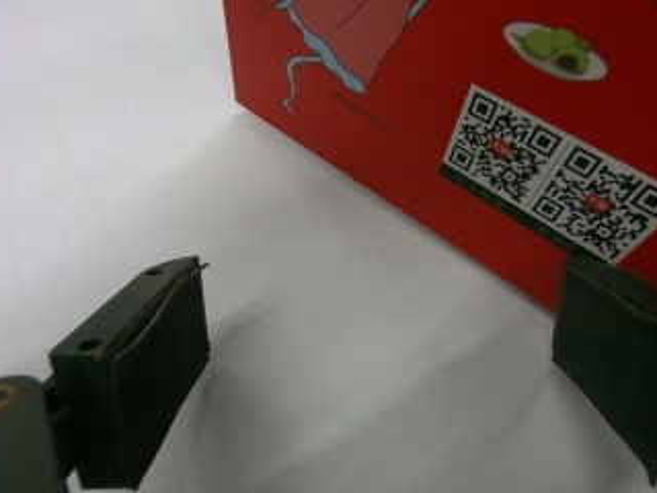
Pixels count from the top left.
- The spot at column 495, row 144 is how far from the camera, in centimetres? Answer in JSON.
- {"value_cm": 8.4}
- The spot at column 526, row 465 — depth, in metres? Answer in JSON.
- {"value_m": 0.091}
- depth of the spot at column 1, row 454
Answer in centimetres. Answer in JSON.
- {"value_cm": 4.6}
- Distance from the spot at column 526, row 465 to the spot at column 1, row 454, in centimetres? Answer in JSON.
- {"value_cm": 9.1}
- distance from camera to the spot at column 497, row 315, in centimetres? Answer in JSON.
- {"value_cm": 11.0}
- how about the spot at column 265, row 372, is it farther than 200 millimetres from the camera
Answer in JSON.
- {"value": false}
